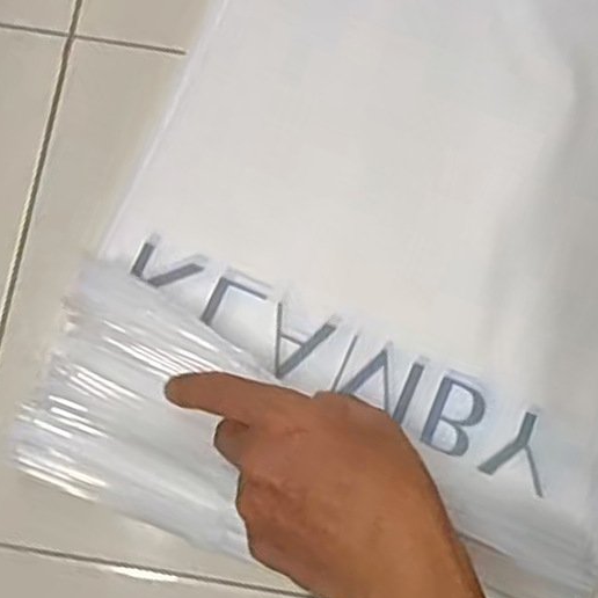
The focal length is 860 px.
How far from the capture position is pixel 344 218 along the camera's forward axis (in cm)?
51.2

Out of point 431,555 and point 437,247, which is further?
point 437,247

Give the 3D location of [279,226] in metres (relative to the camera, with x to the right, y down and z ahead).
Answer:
(-0.011, -0.043, 0.511)

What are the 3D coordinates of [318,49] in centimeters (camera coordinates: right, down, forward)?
(1.2, -15.5, 52.3)

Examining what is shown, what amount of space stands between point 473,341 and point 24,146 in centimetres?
29.6

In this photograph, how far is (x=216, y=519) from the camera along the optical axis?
17.87 inches

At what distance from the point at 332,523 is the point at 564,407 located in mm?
181

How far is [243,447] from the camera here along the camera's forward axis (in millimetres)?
398

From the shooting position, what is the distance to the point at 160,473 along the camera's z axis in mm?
455

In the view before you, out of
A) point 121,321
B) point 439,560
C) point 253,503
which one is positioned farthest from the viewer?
point 121,321

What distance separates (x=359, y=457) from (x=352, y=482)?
0.013 metres

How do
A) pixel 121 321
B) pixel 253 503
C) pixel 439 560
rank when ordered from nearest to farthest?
pixel 439 560, pixel 253 503, pixel 121 321

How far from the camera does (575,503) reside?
1.516 ft

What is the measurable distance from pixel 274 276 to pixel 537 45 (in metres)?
0.216

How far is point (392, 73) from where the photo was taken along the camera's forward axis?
520mm

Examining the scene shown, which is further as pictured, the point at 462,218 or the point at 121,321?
the point at 462,218

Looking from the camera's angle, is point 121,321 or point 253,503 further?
point 121,321

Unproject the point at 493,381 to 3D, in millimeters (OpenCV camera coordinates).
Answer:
(109, 46, 486)

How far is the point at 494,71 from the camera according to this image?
20.33 inches

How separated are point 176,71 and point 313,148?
3.91 inches

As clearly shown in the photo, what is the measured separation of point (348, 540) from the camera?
0.358 meters

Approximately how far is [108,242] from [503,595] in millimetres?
285

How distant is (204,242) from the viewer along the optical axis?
19.87 inches
